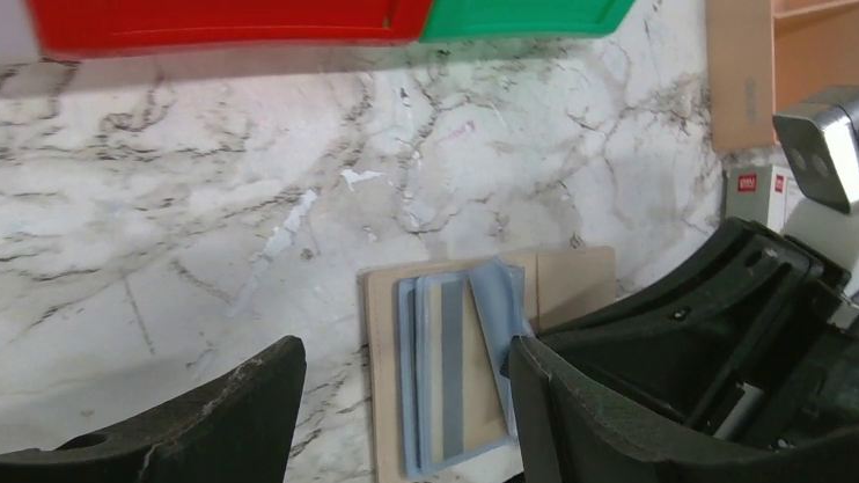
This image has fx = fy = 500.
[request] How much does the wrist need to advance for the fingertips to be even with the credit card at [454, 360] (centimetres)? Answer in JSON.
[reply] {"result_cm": 4.3}
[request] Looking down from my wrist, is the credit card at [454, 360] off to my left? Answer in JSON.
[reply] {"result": false}
